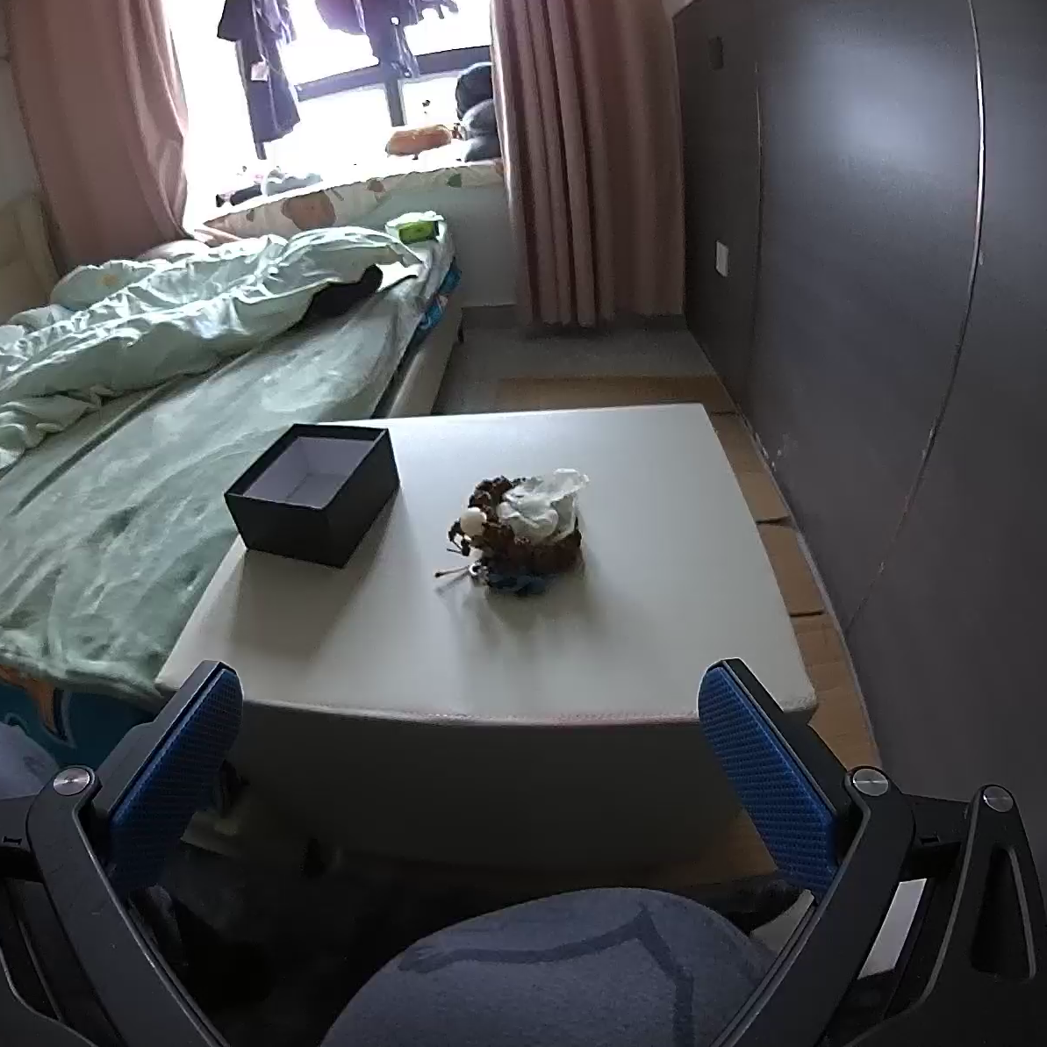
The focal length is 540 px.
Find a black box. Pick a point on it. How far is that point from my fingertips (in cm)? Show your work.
Where the fingertips would meet: pixel (472, 660), depth ≈ 12.9 cm
Black box: pixel (287, 518), depth ≈ 39.4 cm
Forward = object depth − fingertip depth = 39.4 − 12.9 = 26.5 cm
Right of the fingertips ≈ -13.8 cm
Down from the fingertips ≈ -3.1 cm
Total distance = √(forward² + right² + down²) = √(26.5² + (-13.8)² + (-3.1)²) = 30.0 cm
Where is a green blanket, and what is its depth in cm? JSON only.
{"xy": [121, 327], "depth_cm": 89.4}
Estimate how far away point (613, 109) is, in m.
1.297
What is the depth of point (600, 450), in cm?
48.6
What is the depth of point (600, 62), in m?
1.187
